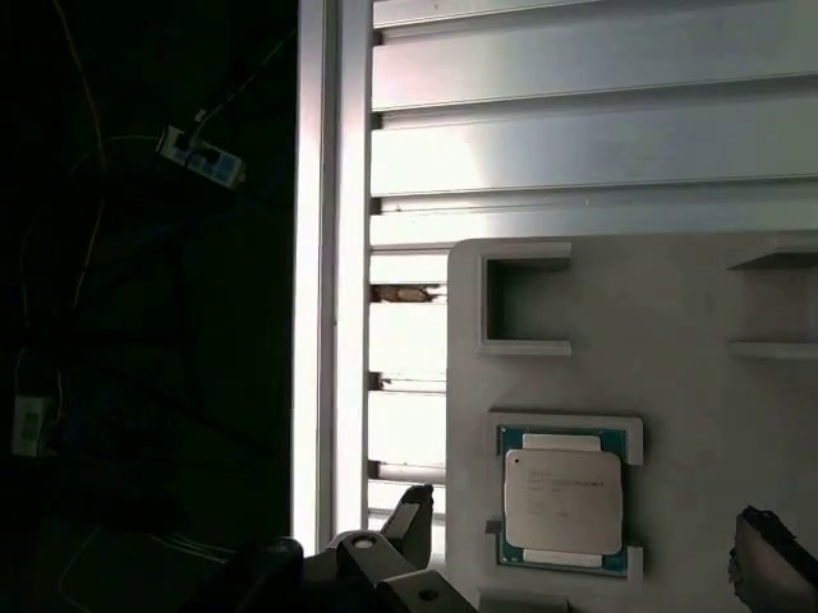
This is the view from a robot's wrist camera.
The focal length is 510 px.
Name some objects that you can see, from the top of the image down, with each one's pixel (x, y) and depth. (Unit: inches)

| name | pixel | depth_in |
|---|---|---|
| white power strip | [228, 170] | 42.8 |
| gray plastic tray | [716, 360] | 7.3 |
| silver CPU processor | [571, 502] | 7.5 |

